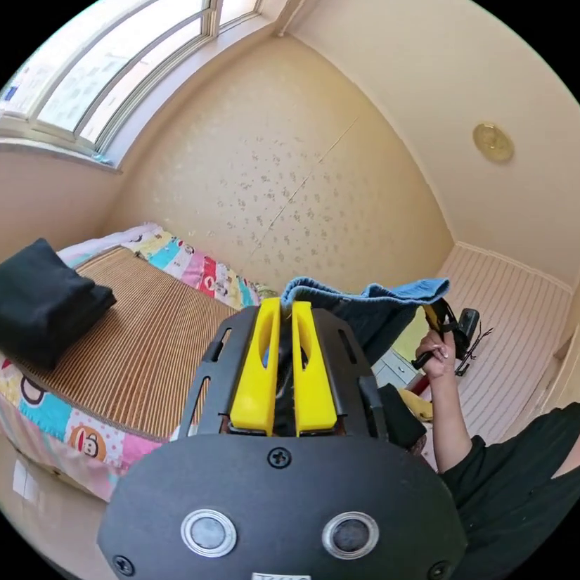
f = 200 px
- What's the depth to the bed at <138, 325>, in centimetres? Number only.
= 48
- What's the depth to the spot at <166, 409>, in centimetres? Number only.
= 33
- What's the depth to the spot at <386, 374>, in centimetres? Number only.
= 208
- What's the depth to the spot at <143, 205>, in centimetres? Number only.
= 125
